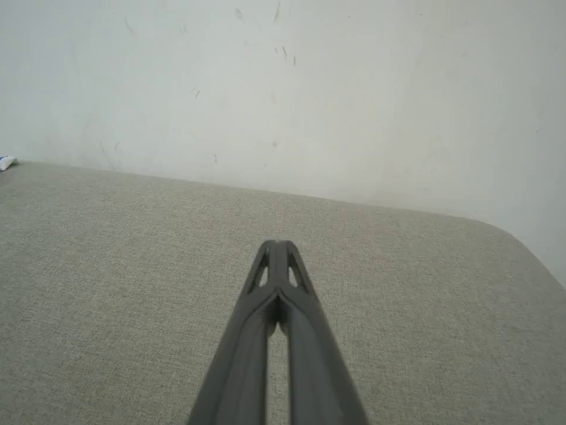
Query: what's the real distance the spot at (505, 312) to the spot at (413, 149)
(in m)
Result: Approximately 0.326 m.
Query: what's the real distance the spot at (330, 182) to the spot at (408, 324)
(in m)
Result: Approximately 0.372 m.
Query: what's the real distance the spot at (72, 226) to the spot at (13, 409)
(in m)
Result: Approximately 0.207 m.
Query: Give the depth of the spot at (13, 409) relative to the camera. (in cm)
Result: Approximately 19.5 cm.
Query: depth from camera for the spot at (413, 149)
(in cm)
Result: Approximately 54.7 cm.
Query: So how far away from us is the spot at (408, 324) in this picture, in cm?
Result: Approximately 28.2 cm.
